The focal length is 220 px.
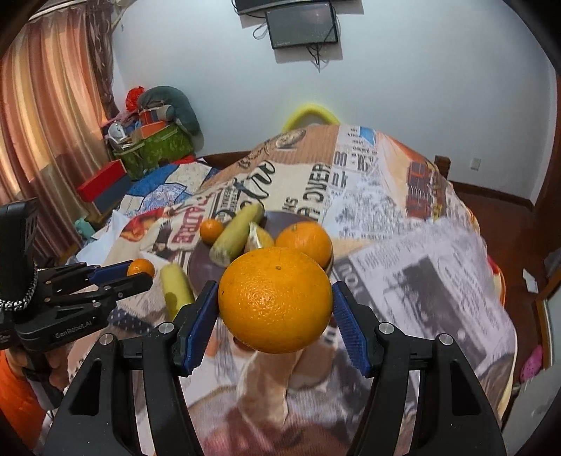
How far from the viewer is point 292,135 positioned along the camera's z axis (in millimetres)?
597

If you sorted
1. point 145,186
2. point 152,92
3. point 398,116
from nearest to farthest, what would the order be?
point 145,186
point 398,116
point 152,92

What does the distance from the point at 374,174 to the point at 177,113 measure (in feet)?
5.019

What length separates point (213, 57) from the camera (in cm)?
110.6

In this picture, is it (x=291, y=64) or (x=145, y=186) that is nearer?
(x=145, y=186)

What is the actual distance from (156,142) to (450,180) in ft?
7.185

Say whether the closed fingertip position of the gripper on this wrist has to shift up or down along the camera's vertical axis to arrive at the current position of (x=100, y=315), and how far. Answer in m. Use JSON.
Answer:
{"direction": "down", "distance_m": 0.021}

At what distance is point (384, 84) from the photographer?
964mm

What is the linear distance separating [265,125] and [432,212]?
1.353 m

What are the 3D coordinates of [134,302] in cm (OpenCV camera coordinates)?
(-20.1, 10.0, 25.3)

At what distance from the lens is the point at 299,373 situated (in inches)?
6.83

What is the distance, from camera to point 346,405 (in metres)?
0.140

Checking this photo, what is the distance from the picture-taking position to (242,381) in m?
0.159

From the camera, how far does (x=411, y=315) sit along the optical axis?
0.644 feet

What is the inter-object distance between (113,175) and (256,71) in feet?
3.555

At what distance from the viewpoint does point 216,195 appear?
42.5 cm

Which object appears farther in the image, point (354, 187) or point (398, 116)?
point (398, 116)

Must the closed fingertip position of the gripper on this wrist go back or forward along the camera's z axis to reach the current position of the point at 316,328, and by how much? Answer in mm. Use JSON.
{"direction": "back", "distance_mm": 32}

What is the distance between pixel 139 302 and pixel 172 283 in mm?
72

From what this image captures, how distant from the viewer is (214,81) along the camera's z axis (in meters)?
1.244

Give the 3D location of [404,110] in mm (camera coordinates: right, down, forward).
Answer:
(826, -775, 1030)

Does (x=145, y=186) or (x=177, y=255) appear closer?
(x=177, y=255)

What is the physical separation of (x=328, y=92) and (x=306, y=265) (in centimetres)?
139.3

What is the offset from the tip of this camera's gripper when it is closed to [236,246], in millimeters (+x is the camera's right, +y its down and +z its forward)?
(-52, -18, 161)

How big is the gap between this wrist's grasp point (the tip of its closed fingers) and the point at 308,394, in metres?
0.117

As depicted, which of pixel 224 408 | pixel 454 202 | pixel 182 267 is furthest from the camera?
pixel 454 202

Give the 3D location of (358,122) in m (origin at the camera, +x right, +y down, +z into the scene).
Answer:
(0.549, -0.715, 1.205)
